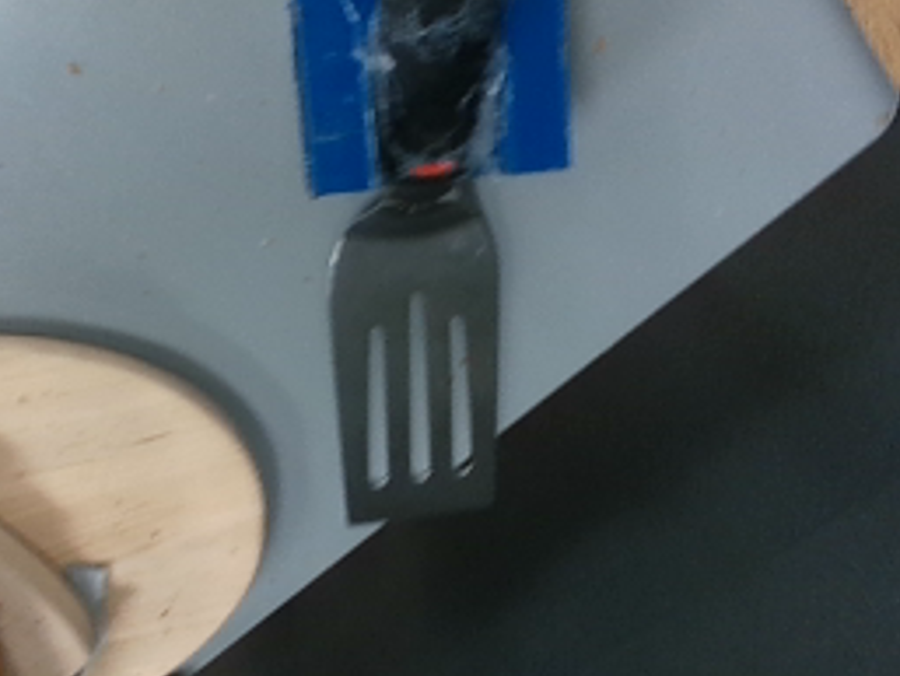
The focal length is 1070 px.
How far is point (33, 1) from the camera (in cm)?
22.4
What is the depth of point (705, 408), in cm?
46.4
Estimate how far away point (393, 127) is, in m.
0.205
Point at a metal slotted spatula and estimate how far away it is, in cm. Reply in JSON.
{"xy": [414, 271], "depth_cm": 26.0}
